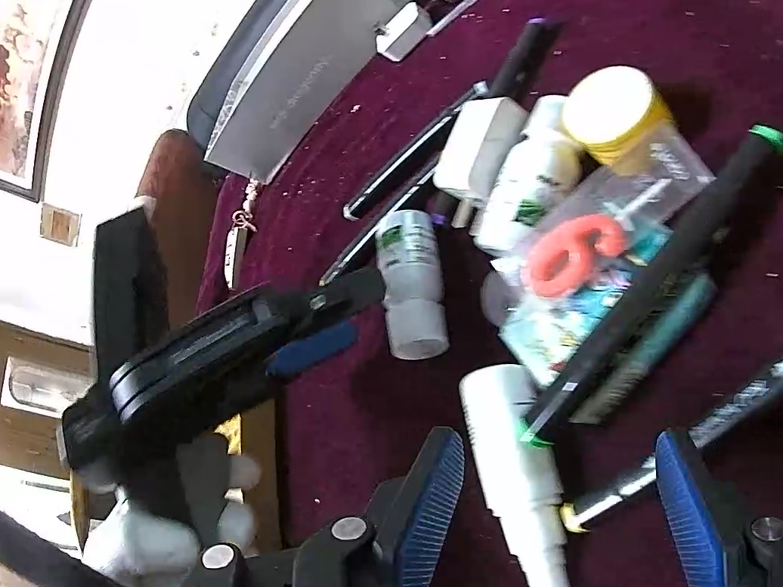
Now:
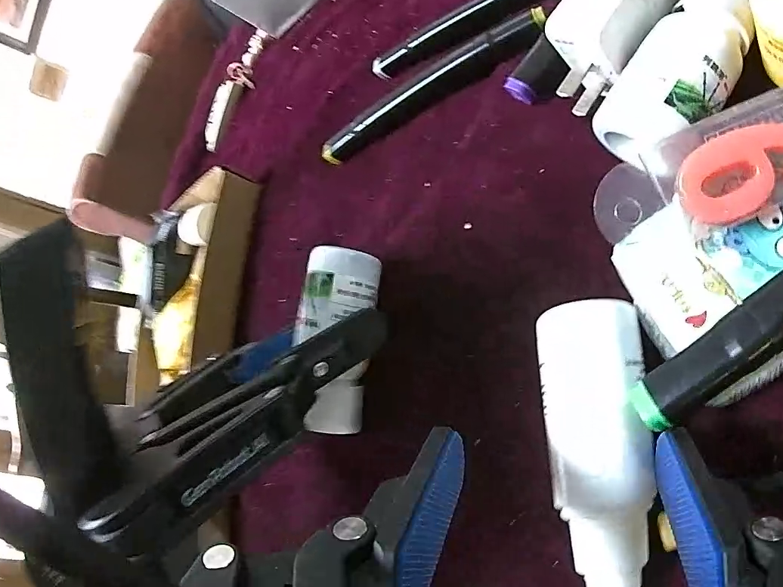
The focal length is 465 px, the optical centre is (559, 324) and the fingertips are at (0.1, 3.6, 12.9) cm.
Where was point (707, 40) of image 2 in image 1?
[539, 162]
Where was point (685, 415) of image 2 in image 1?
[563, 434]
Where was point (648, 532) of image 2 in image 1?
[558, 519]
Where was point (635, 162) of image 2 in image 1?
[502, 267]
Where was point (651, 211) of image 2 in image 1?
[520, 297]
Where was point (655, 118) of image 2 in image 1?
[509, 233]
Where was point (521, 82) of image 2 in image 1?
[441, 215]
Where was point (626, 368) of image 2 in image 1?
[514, 408]
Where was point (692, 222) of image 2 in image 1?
[543, 300]
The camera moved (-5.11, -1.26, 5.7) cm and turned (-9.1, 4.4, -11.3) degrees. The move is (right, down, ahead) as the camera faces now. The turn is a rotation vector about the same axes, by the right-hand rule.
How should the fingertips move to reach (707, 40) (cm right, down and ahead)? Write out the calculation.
Match in image 1: (539, 162)
Lens distortion: too large to triangulate
Depth ≈ 11.6 cm
Right of the camera ≈ 4.5 cm
Down from the camera ≈ -8.6 cm
Offset = (right, down, depth) - fingertips = (4.5, -8.6, 11.6) - (0.1, 3.6, 12.9) = (4.4, -12.2, -1.3) cm
Would the fingertips close on that exact spot? no
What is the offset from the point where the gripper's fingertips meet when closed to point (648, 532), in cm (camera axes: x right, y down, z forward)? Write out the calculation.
Match in image 1: (558, 519)
Lens distortion: too large to triangulate
Depth ≈ 12.3 cm
Right of the camera ≈ 2.6 cm
Down from the camera ≈ 6.0 cm
Offset = (right, down, depth) - fingertips = (2.6, 6.0, 12.3) - (0.1, 3.6, 12.9) = (2.5, 2.4, -0.6) cm
Would the fingertips close on that exact spot? no
